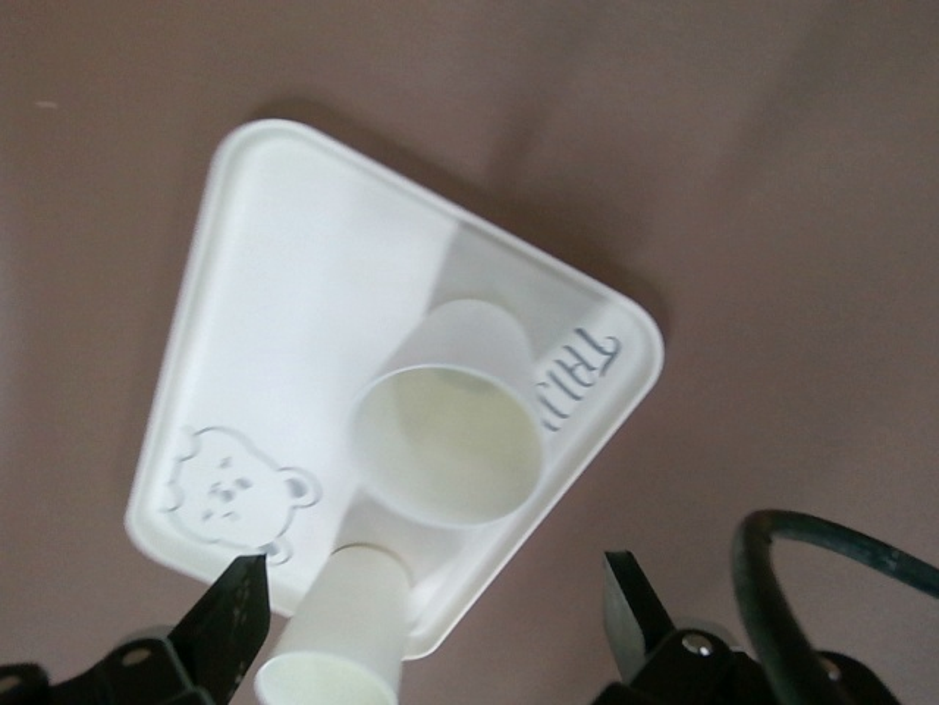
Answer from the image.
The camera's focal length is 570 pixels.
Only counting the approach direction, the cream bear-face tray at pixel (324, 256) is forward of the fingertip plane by 118 millimeters.
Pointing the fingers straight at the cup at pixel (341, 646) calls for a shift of 56 millimeters left and 104 millimeters down.
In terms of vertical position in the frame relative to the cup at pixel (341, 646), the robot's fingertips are further up.
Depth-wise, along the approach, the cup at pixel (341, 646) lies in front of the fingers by 115 millimeters.
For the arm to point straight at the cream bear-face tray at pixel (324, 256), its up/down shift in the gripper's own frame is 94 millimeters up.
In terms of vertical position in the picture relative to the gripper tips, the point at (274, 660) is further down.
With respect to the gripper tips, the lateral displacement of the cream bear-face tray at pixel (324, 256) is 58 millimeters left.
